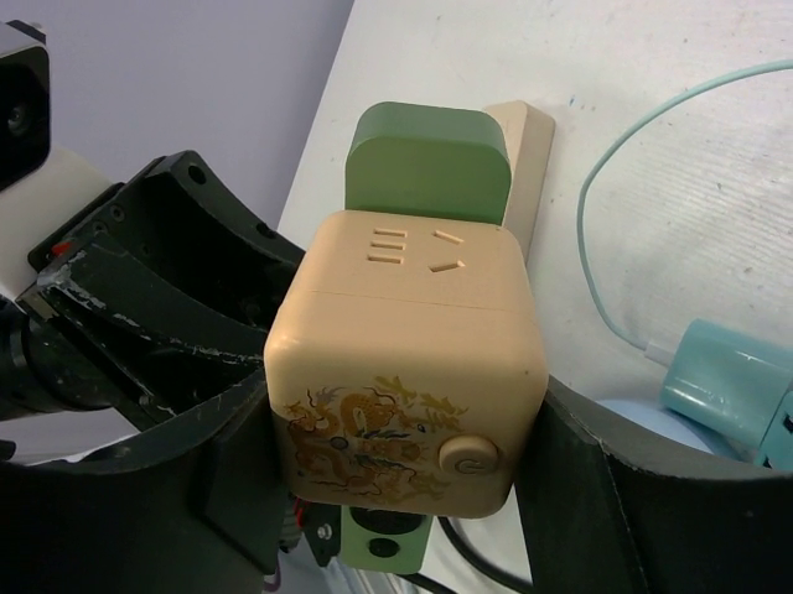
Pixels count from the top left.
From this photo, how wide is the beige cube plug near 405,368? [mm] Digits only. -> 55
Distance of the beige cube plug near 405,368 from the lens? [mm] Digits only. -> 92
